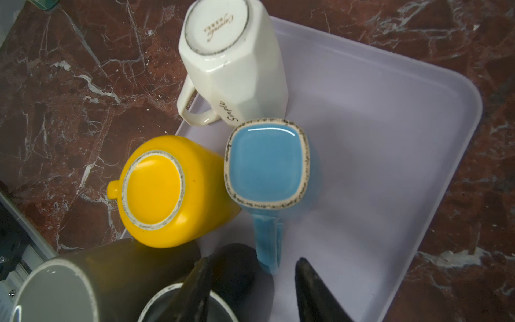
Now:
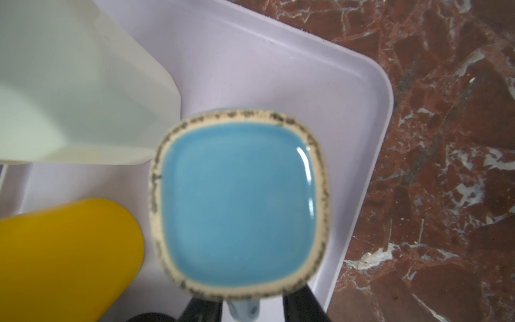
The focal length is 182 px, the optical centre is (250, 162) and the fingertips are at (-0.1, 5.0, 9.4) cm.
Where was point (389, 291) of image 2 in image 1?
[476, 300]
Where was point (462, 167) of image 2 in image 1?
out of view
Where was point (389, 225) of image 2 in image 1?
[477, 228]
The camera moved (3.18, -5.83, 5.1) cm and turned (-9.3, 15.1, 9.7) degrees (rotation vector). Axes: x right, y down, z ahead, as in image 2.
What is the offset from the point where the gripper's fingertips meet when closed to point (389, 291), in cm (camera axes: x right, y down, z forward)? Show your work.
Match in image 1: (476, 300)
Lens distortion: small
With the camera's turn undone = (476, 300) rotated by (9.3, -15.1, -9.7) degrees = (383, 210)
Disparity in y = 210 - 291 = -81 px
Pixels from centre = 210 - 162 = 48 px
Depth = (focal length * move down - pixels from centre * move ahead) / disparity = (182 * (-5.83) - 48 * 5.1) / (-81) = (-1061.06 - 244.8) / (-81) = -1305.86 / (-81) = 16.1 cm
Right of the camera ≈ 12.4 cm
Down from the camera ≈ 10.8 cm
From the fingertips = (right, down, depth) - fingertips = (12.4, 10.8, 16.1) - (-0.1, 5.0, 9.4) = (12.5, 5.8, 6.7) cm
Would closing now pinch that exact spot? no
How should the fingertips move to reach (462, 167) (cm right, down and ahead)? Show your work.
Match in image 1: out of view, so can't triangulate
Depth by eye ≈ 16.0 cm
Right of the camera = (x - centre x) * depth / focal length = (462 - 250) * 16.0 / 182 = 18.6 cm
Down from the camera = (y - centre y) * depth / focal length = (167 - 162) * 16.0 / 182 = 0.4 cm
From the fingertips = (right, down, depth) - fingertips = (18.6, 0.4, 16.0) - (-0.1, 5.0, 9.4) = (18.7, -4.6, 6.6) cm
Would closing now pinch that exact spot? no
